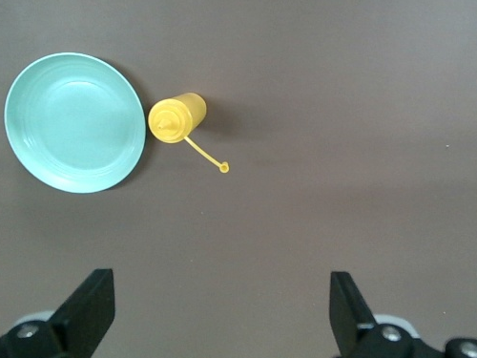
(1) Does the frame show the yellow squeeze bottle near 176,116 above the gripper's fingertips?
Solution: yes
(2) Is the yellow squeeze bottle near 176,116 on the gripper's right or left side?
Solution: left
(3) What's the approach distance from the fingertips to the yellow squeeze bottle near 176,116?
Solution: approximately 23.1 centimeters
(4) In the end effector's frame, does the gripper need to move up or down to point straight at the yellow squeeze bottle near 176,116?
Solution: up
